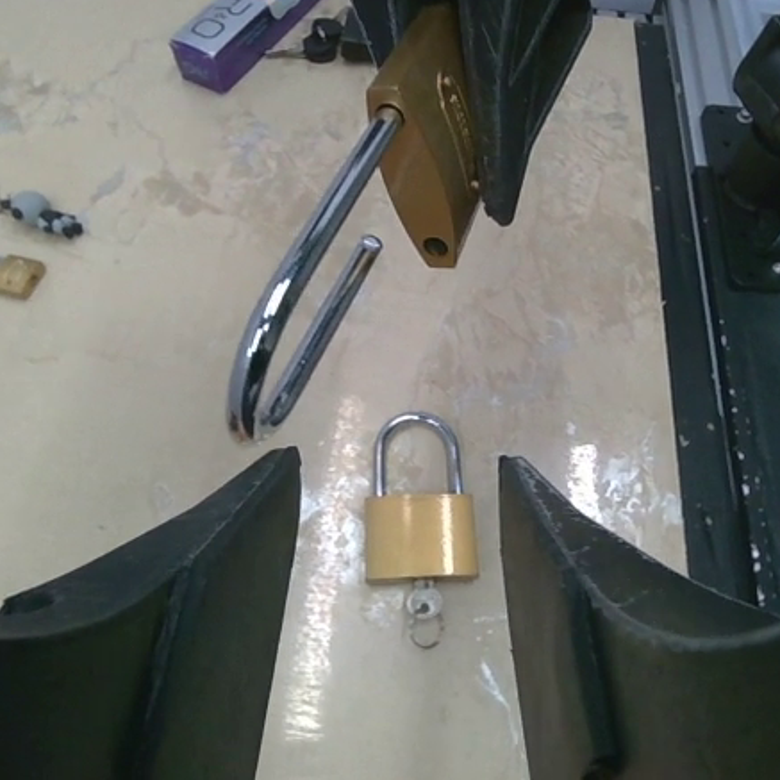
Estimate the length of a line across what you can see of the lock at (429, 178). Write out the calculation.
True size ≈ 6.2 cm
Edges: (407, 31), (443, 266)
Size in the image = sqrt((443 - 407)^2 + (266 - 31)^2) = 238 px
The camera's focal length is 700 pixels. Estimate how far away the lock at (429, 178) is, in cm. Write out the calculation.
Distance = focal length * true size / size in the image = 700 * 6.2 / 238 = 18.2 cm
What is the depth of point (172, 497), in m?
0.433
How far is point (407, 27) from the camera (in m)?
0.192
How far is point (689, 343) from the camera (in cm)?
51.1
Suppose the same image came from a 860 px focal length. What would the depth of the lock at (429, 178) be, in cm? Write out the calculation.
Distance = focal length * true size / size in the image = 860 * 6.2 / 238 = 22.4 cm
